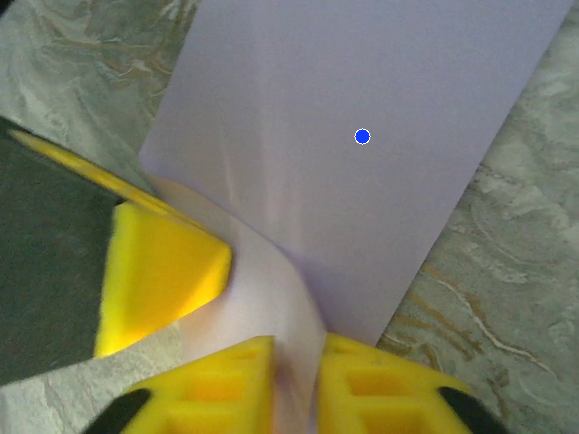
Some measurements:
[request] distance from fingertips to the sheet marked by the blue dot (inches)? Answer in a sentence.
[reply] The gap from the gripper tips to the sheet marked by the blue dot is around 2.3 inches.
